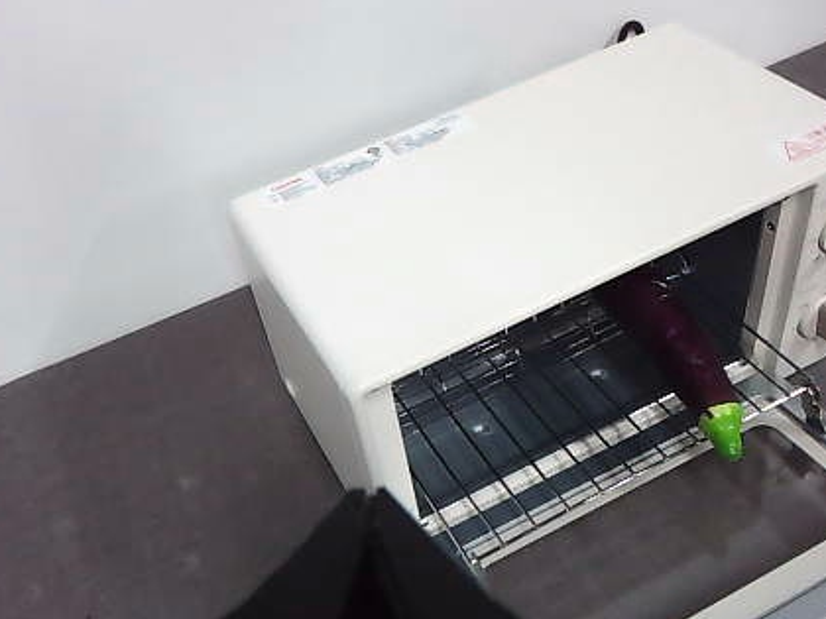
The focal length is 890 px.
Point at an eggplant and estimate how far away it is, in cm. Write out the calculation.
Pixel: (642, 303)
Endpoints: (665, 375), (710, 340)
Span in the image = √((710 − 665)² + (375 − 340)²) = 57 px
True span ≈ 3.4 cm
Depth = focal length × true span ÷ span in the image = 890 × 3.4 ÷ 57 = 53.1 cm
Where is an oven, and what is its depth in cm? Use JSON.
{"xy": [427, 264], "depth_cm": 51.2}
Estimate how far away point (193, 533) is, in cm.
66.3
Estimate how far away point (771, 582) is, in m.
0.515
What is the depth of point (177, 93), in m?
0.728
